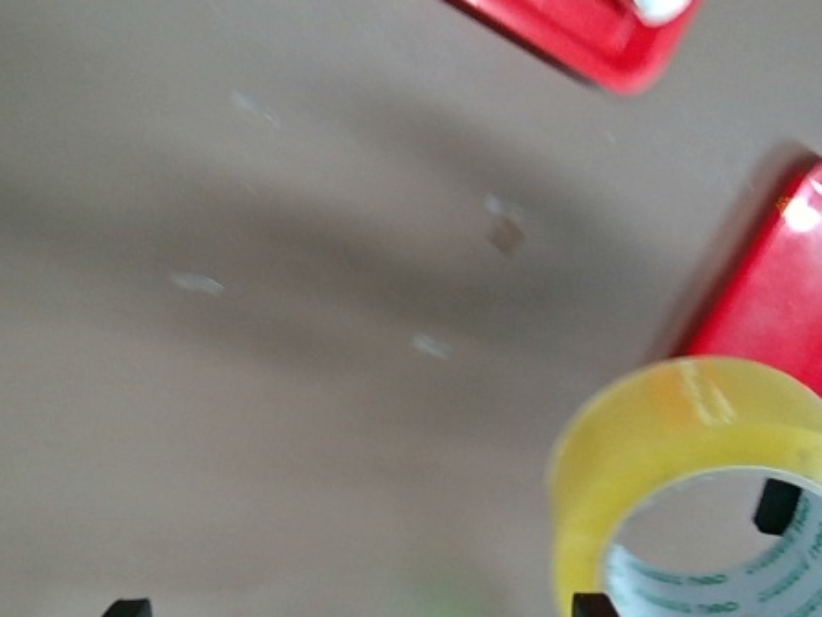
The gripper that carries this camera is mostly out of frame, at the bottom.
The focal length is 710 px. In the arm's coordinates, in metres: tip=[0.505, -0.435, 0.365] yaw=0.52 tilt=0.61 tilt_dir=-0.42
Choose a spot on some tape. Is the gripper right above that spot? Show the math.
Tape: pixel (687, 424)
Where the gripper would land: (172, 152)
Offset right in the picture ≈ 0.170 m
Offset up in the picture ≈ -0.055 m
Picture right, in the arm's axes = (cos(yaw), sin(yaw)) = (cos(0.52), sin(0.52)) = (0.868, 0.497)
Picture up, in the arm's axes = (-sin(yaw), cos(yaw)) = (-0.497, 0.868)
Move = offset right × picture right + offset up × picture up = 0.170 × (0.868, 0.497) + (-0.055) × (-0.497, 0.868) = (0.175, 0.037) m
New position = tip + move = (0.505, -0.435) + (0.175, 0.037) = (0.680, -0.398) m
Distance to move = √(0.175² + 0.037²) = 0.179 m
Lined up (within 0.02 m)? 0.179 ≥ 0.02, so no
